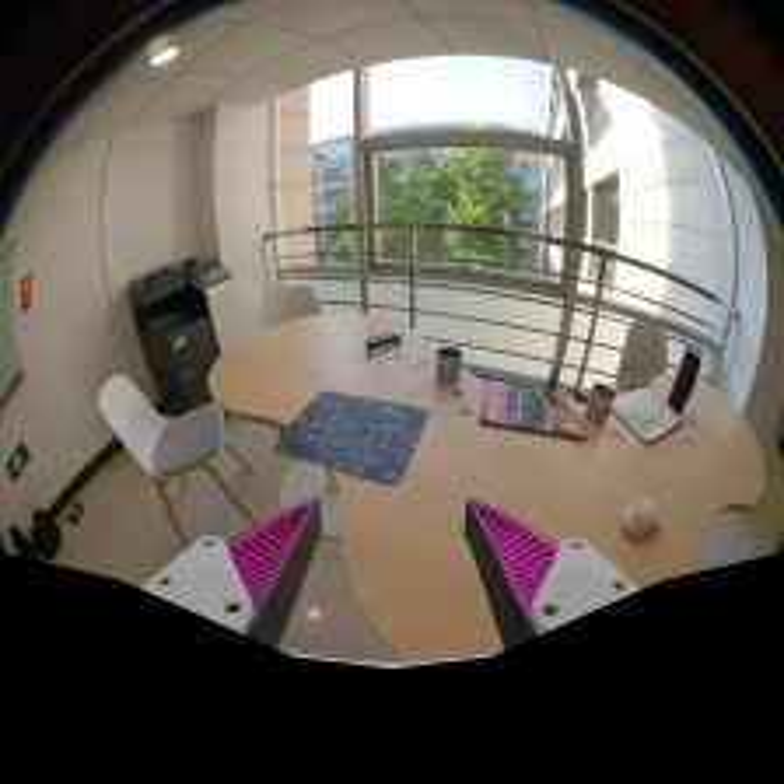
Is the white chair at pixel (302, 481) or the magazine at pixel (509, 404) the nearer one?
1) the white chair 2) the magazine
2

